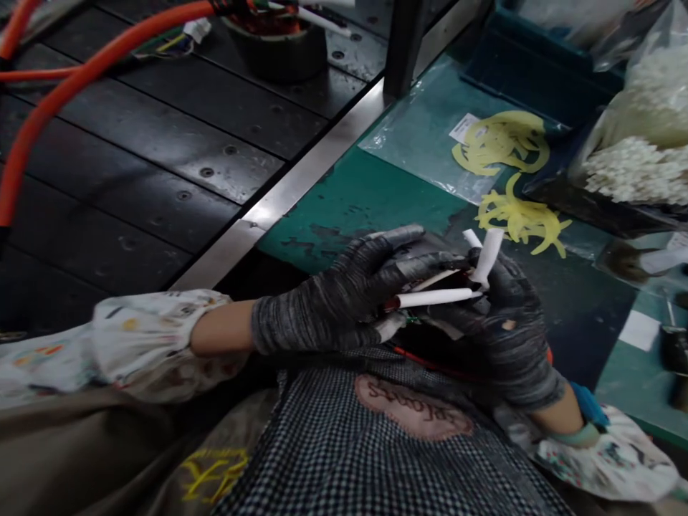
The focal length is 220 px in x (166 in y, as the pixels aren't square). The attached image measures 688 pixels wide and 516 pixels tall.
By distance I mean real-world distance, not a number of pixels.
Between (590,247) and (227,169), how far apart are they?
52.9cm

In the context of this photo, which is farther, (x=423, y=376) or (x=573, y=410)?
(x=423, y=376)

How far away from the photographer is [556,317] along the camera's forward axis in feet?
0.894

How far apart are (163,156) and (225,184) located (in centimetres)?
9.6

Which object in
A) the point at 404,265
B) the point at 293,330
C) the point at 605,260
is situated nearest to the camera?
the point at 404,265

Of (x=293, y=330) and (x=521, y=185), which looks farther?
(x=521, y=185)

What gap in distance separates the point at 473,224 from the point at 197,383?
0.374 metres

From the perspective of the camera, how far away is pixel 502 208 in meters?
0.292

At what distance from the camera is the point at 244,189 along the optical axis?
0.321 meters

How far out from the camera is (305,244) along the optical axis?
0.305 meters

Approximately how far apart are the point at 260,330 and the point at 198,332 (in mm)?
54

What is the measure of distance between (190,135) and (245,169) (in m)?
0.096

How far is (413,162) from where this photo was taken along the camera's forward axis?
30.8 cm

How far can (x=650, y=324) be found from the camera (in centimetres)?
26.7

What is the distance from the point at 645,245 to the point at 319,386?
0.511 m

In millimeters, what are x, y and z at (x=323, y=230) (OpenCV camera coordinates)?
(-25, -49, 305)

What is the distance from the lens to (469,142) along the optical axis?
1.010 feet

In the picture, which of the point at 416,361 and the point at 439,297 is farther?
the point at 416,361

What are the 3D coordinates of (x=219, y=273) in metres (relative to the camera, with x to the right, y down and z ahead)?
(-0.155, 0.027, 0.310)

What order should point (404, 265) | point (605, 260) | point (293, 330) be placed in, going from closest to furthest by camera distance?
point (404, 265), point (293, 330), point (605, 260)

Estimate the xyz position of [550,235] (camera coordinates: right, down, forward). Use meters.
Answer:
(0.297, -0.043, 0.286)

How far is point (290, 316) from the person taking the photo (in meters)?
0.177

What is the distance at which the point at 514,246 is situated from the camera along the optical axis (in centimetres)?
28.9
